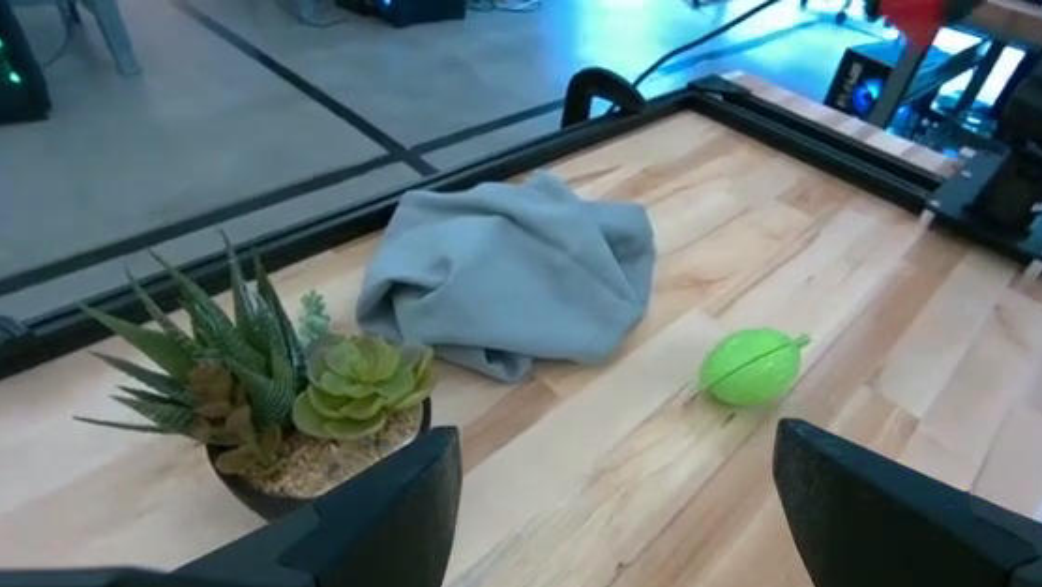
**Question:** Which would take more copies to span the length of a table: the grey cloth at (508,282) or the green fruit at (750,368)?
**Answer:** the green fruit

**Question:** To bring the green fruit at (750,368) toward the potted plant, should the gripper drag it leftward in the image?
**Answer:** yes

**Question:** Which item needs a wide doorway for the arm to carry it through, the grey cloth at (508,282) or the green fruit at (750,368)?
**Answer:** the grey cloth

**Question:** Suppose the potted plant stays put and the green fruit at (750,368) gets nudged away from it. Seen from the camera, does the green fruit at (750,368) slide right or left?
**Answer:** right

